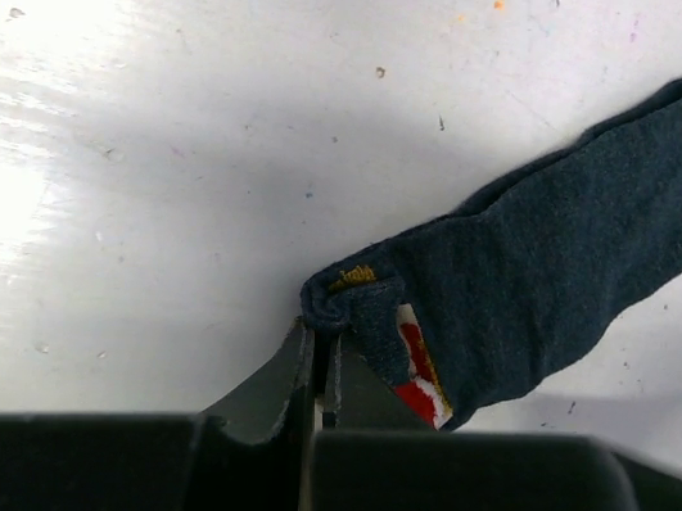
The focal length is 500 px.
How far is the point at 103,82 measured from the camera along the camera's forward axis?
12.0cm

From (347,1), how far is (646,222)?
0.139 meters

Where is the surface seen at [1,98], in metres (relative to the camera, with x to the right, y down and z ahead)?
(-0.076, -0.035, 0.114)

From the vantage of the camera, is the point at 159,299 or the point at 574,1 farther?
the point at 574,1

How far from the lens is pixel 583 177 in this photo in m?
0.174

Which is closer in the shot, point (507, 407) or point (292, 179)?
point (292, 179)

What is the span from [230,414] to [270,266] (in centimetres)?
7.5

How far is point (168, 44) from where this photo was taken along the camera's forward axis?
12.3 cm

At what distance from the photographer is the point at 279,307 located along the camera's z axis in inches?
6.07

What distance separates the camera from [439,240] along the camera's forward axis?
16.1 centimetres

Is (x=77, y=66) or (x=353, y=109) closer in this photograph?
(x=77, y=66)

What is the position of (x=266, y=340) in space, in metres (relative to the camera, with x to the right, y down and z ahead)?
(-0.023, 0.027, 0.156)

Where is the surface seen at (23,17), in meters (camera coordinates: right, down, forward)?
(-0.069, -0.052, 0.111)

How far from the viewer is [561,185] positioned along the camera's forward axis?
0.171 m

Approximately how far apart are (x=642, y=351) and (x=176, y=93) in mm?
225

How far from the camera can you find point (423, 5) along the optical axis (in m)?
0.143

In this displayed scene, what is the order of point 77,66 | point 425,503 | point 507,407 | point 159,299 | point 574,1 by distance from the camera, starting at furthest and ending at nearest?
point 507,407
point 574,1
point 159,299
point 77,66
point 425,503

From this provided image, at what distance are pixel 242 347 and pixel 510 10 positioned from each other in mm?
131

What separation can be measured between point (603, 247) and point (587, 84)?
5.8 cm

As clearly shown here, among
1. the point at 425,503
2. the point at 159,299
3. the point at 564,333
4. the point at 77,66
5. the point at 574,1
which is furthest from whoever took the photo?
the point at 564,333

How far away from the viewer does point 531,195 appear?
0.169m

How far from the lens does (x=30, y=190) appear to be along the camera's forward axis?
12.1 cm
